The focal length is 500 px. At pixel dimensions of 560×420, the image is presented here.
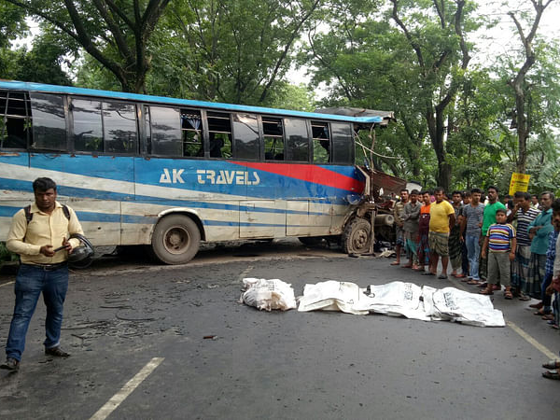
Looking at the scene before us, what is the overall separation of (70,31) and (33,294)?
11.8 meters

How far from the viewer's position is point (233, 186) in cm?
1101

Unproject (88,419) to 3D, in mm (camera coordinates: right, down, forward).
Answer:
(-1318, 1441, 3454)

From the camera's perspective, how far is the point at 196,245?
1065 cm

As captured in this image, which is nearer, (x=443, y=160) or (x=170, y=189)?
(x=170, y=189)

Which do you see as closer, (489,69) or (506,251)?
(506,251)

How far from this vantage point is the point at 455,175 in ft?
69.3

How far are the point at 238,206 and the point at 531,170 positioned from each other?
1488 centimetres

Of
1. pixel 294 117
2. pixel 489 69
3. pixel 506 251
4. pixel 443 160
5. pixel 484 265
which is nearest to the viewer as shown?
pixel 506 251

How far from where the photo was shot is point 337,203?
42.1 ft

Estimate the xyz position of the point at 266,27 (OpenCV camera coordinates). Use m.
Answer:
(-0.57, -7.76, 21.16)

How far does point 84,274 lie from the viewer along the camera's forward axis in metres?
9.23

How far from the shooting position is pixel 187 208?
10.4 metres

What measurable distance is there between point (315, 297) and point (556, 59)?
567 inches

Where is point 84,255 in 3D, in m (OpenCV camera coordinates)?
(-1.80, 0.42, 4.62)

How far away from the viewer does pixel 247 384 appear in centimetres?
414

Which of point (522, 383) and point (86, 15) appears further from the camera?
point (86, 15)

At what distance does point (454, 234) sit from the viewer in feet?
32.7

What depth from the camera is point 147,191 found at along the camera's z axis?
986cm

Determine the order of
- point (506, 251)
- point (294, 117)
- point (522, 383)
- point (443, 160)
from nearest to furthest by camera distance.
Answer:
point (522, 383), point (506, 251), point (294, 117), point (443, 160)

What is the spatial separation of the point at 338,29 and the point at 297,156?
13.8m

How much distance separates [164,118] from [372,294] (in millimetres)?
5667

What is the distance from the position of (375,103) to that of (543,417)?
58.4 feet
